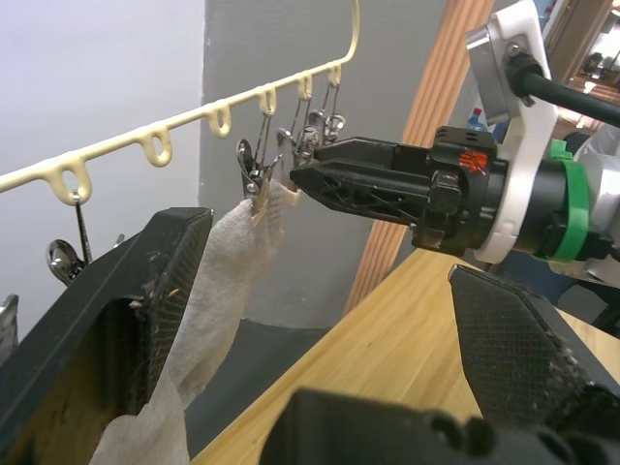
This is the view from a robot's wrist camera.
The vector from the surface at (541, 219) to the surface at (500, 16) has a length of 9 centimeters.
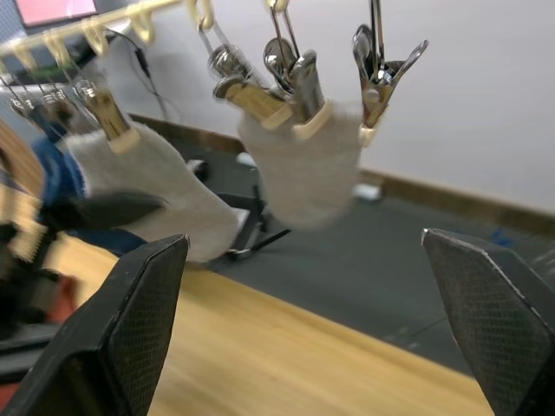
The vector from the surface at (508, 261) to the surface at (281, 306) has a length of 28 centimeters.
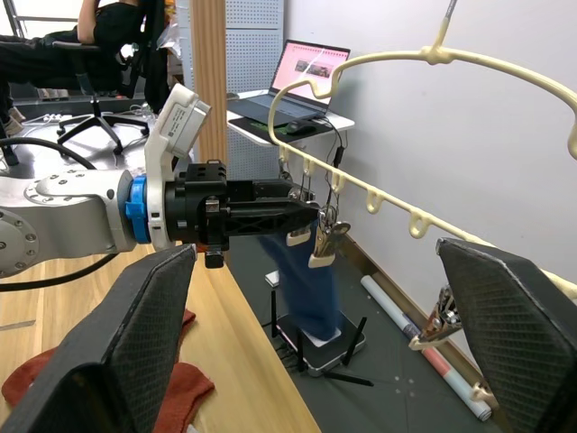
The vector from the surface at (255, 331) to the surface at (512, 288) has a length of 40 centimeters.
